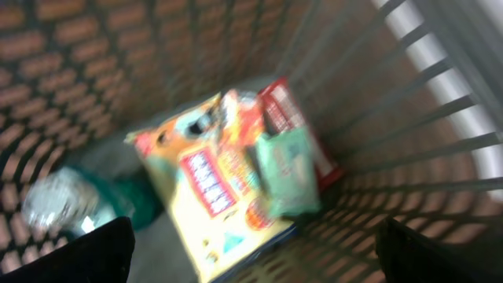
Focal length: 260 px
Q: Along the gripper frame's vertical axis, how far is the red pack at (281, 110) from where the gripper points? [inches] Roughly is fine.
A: Go 2 in down.
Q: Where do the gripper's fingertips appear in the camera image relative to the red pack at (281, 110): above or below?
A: In the camera image, the gripper's fingertips are below the red pack at (281, 110).
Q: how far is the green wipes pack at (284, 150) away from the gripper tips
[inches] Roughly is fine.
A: 10 in from the fingertips.
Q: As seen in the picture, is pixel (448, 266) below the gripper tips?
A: Yes.
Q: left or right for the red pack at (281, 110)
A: Looks like right.
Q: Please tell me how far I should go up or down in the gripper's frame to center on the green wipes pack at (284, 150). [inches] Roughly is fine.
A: Go 4 in down.
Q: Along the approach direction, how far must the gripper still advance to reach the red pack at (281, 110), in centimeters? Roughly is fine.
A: 30 cm ahead.
